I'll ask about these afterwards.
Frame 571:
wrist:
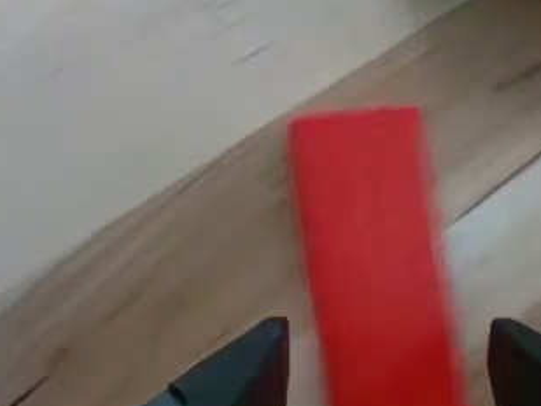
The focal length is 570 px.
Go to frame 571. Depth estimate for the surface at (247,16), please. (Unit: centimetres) Around 13.5 cm
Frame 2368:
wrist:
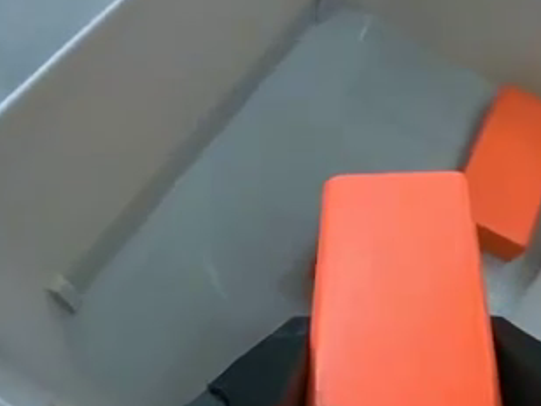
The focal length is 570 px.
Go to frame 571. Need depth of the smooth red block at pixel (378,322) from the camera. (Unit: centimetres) Around 11.3 cm
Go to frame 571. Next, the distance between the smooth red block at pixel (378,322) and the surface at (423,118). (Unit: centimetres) Around 5.1 cm
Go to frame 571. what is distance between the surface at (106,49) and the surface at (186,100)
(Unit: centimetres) Around 2.0 cm
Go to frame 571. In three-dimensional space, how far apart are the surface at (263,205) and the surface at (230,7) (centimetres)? Around 4.6 cm
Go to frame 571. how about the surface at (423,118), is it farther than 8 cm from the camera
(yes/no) Yes
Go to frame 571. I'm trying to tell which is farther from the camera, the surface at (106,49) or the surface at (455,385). The surface at (106,49)
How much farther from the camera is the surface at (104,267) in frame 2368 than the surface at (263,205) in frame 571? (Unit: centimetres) 5.7 cm
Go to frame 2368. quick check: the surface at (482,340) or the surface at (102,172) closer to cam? The surface at (482,340)
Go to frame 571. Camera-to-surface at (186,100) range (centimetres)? Around 13.1 cm
